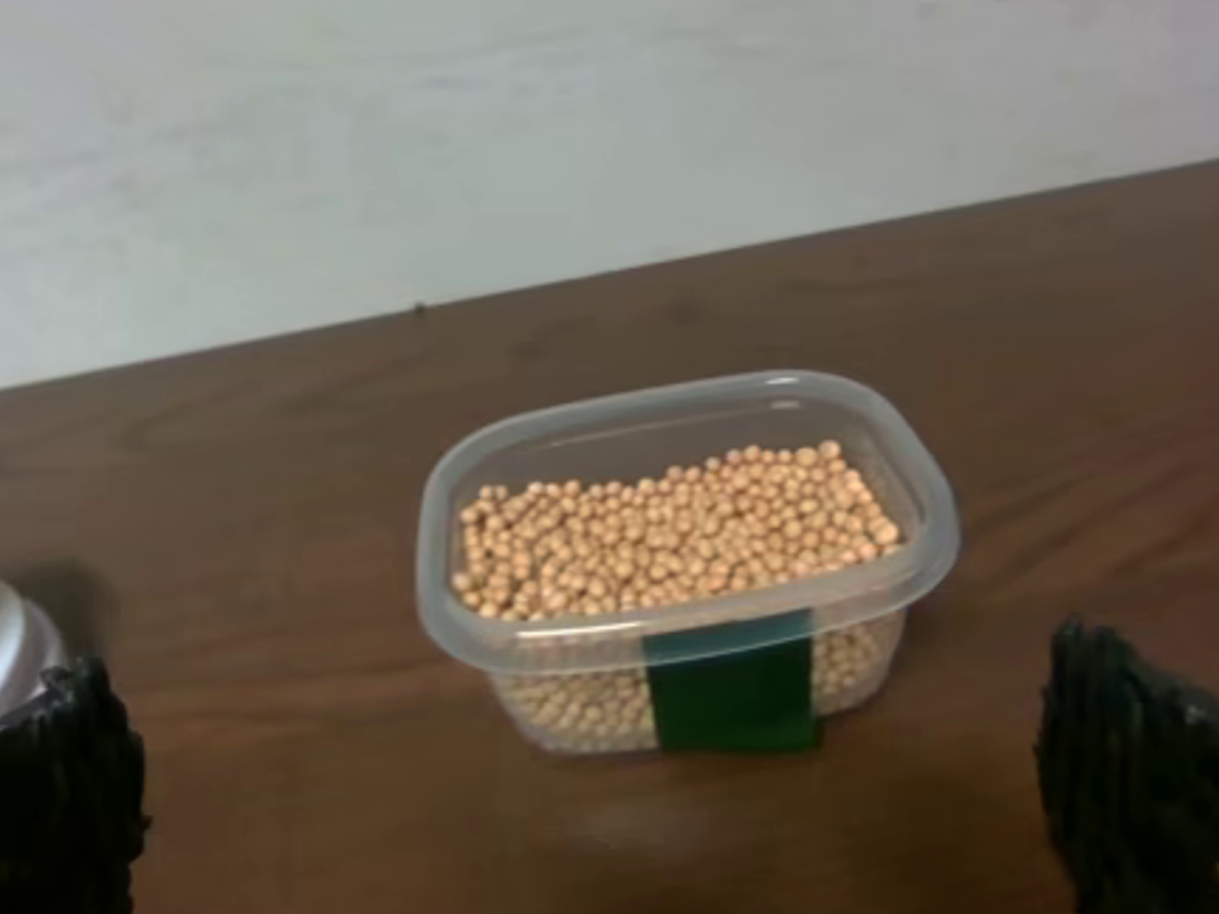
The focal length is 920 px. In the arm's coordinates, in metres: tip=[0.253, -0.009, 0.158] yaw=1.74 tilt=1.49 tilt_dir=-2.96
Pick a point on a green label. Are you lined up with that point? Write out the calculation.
Green label: at (732, 698)
Where the gripper would land, going straight down: below the image
Error right in the image: about 0.026 m
Error up in the image: about 0.126 m
Image right, in the arm's axes = (cos(yaw), sin(yaw)) = (cos(1.74), sin(1.74)) = (-0.168, 0.986)
Image up, in the arm's axes = (-sin(yaw), cos(yaw)) = (-0.986, -0.168)
Move = error right * image right + error up * image up = 0.026 * (-0.168, 0.986) + 0.126 * (-0.986, -0.168) = (-0.129, 0.004) m
Target = tip + move = (0.253, -0.009) + (-0.129, 0.004) = (0.124, -0.005) m
Length of the move = sqrt((-0.129)^2 + 0.004^2) = 0.129 m
Lined up (within 0.02 m)? 0.129 >= 0.02, so no
